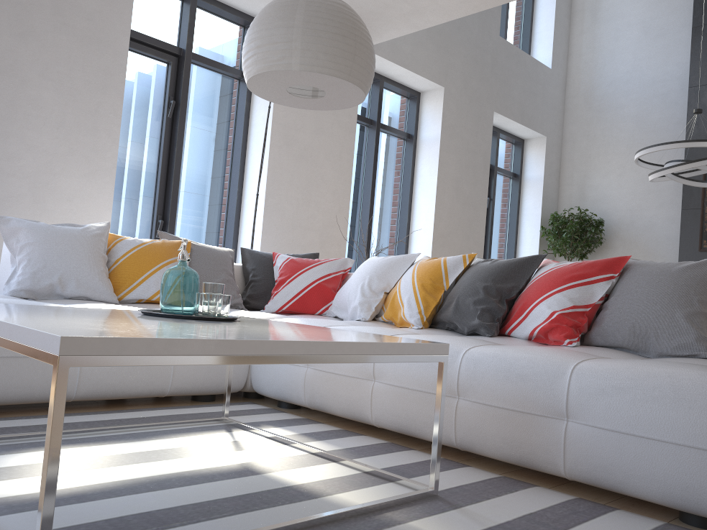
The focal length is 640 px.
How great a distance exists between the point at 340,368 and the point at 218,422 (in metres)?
0.54

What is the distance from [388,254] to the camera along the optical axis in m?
7.23

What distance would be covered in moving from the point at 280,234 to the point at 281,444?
3418 millimetres

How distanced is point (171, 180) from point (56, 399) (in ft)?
14.3

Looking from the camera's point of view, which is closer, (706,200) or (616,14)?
(706,200)

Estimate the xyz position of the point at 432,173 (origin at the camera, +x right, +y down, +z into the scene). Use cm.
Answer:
(88, -102, 713)

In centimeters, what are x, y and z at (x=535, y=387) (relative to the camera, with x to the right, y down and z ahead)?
(58, 39, 204)

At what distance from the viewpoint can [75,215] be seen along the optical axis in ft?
14.2

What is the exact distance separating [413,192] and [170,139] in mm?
2984

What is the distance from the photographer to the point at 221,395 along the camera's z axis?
130 inches

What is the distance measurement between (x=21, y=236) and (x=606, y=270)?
2751mm

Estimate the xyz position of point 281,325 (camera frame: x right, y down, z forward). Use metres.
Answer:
(-0.24, 0.20, 2.09)

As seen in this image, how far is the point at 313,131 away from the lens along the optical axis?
19.0 feet

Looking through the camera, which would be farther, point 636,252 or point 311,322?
point 636,252

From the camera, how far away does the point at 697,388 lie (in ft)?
5.64

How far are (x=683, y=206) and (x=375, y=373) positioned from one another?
6.36m

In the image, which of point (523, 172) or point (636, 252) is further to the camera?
point (523, 172)

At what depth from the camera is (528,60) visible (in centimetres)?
838

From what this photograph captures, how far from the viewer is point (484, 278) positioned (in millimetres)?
3003

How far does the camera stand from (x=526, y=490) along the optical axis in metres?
1.94

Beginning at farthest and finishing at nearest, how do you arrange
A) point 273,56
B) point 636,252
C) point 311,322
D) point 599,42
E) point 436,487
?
1. point 599,42
2. point 636,252
3. point 311,322
4. point 273,56
5. point 436,487

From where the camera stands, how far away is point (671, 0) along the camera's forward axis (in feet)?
26.8

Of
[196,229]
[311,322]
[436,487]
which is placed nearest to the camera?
[436,487]
